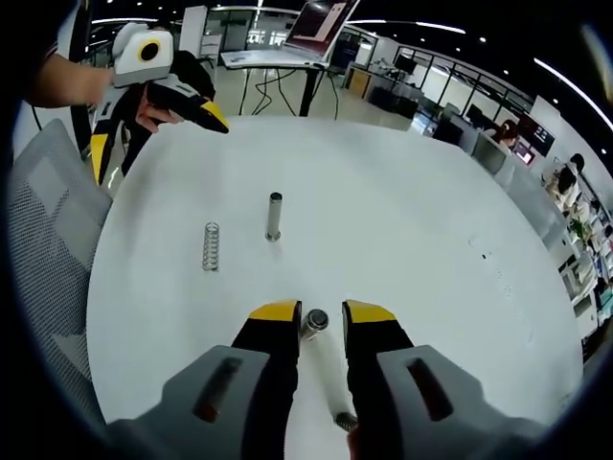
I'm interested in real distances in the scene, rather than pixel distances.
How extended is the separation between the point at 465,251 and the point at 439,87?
17.981ft

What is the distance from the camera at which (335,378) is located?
137 mm

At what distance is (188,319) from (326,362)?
130 millimetres

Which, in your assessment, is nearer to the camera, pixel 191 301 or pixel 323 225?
pixel 191 301

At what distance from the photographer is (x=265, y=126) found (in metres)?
0.47

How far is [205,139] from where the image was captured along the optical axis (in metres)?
0.37

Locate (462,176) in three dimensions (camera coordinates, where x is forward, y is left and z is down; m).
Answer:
(0.639, -0.588, -0.178)

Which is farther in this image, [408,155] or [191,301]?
[408,155]

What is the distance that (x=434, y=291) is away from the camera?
229 millimetres

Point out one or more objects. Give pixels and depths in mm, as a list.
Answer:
- loose spring [212,247]: 203 mm
- bare metal pin [275,217]: 214 mm

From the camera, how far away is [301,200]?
295mm

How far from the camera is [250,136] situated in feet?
1.36

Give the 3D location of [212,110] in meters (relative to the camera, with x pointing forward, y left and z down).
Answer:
(0.182, 0.115, -0.124)

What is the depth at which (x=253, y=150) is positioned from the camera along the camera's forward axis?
369mm

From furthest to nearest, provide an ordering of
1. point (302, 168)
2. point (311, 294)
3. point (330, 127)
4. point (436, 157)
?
point (436, 157) > point (330, 127) > point (302, 168) > point (311, 294)

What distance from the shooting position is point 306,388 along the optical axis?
12.6cm

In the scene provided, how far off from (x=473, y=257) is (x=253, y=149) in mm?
488

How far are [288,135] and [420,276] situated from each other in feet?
1.34
